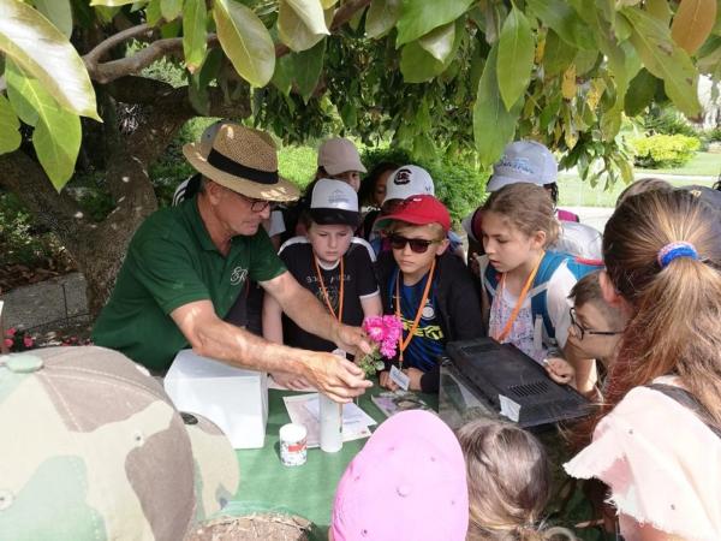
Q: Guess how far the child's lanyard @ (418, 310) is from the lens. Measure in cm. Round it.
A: around 245 cm
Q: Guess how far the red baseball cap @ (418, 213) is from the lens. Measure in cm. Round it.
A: around 247 cm
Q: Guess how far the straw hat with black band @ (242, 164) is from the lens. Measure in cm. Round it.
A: around 220 cm
